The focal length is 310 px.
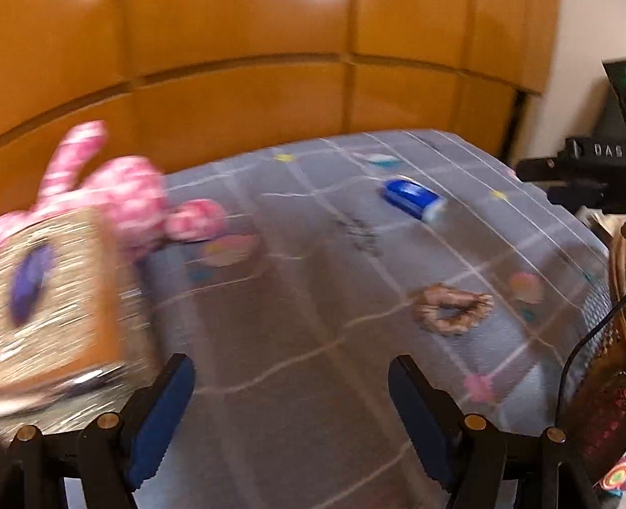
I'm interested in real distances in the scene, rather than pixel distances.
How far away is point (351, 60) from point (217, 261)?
47.1 centimetres

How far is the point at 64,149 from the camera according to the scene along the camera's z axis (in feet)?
0.744

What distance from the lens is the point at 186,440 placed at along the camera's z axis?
172 mm

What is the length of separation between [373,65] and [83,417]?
2.259 feet

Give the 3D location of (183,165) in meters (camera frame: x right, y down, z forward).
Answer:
(-0.220, -0.157, 0.484)

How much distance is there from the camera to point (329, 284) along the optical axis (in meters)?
0.292

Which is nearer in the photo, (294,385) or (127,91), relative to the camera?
(294,385)

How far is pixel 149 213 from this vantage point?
24.8 cm

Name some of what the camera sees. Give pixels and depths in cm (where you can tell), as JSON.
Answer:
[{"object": "grey checked tablecloth", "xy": [293, 326], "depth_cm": 25.4}, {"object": "brown scrunchie", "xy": [452, 309], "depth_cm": 28.0}, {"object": "glittery gold box", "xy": [57, 306], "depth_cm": 12.6}, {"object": "brown mesh basket", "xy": [615, 376]}, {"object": "pink-and-white plush rabbit", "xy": [117, 195], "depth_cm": 22.6}, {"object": "blue tissue pack", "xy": [414, 197], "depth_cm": 38.5}]

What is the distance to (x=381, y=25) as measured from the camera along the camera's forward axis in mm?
486

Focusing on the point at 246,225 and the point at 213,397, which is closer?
the point at 213,397

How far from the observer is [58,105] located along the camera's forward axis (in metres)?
0.296

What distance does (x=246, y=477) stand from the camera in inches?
6.23

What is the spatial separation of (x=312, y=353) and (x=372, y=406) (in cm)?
6.4

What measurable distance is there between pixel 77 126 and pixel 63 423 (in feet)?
1.399

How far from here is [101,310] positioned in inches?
5.31

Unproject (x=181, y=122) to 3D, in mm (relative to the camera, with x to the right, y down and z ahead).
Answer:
(-208, -217, 437)

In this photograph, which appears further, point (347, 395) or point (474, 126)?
point (474, 126)
